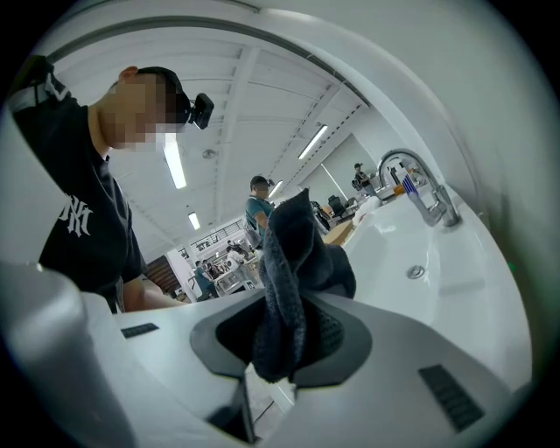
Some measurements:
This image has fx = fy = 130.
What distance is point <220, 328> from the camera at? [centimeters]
approx. 7.0 centimeters
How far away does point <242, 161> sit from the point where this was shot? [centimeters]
approx. 289.6 centimeters
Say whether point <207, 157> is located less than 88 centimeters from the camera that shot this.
no
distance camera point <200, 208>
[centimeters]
approx. 355.1 centimeters
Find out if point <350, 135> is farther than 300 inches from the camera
no
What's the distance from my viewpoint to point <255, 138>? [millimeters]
approx. 2428 millimeters
